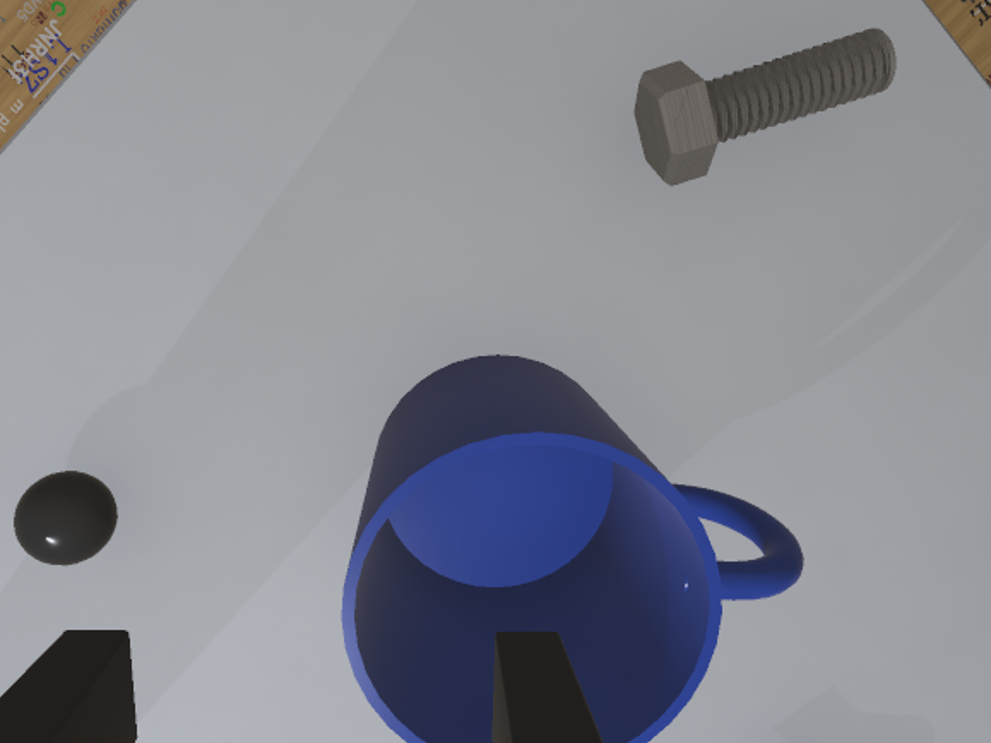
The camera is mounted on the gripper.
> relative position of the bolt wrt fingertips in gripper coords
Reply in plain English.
The move is 11.3 cm to the right, 9.4 cm up and 15.1 cm forward.
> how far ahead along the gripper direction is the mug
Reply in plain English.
Still 17.0 cm.
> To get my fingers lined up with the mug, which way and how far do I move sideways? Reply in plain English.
For the mug: 5.4 cm to the right.
